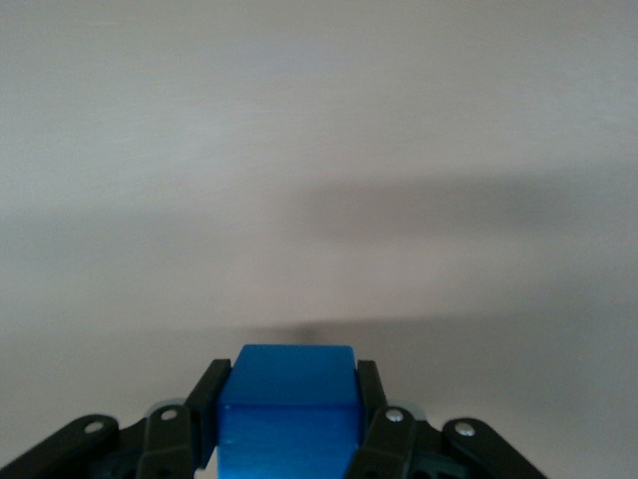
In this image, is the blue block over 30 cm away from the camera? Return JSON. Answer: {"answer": false}
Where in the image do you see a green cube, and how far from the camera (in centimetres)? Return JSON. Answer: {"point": null, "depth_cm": null}
